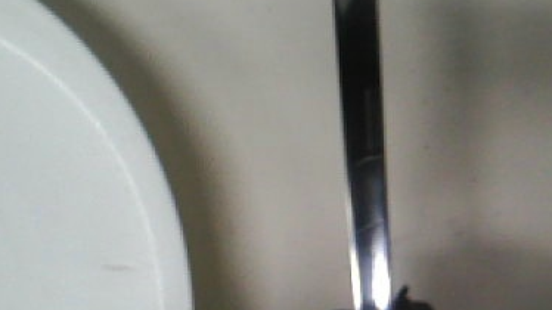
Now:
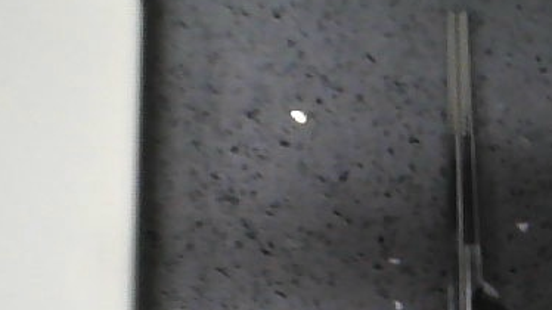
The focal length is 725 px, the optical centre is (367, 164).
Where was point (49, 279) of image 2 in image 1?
out of view
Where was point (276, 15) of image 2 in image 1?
out of view
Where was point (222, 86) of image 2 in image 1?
out of view
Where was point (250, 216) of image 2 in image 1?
out of view
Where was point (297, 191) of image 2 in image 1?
out of view
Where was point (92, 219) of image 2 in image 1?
out of view
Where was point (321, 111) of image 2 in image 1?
out of view
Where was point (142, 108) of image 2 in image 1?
out of view
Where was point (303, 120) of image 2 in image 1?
out of view
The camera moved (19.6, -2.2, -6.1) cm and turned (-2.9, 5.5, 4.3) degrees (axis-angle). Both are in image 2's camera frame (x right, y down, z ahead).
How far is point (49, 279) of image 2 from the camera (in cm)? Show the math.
Match in image 1: out of view, so can't triangulate
Estimated depth ≈ 22.3 cm
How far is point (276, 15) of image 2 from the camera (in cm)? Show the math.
Match in image 1: out of view, so can't triangulate
Estimated depth ≈ 23.3 cm
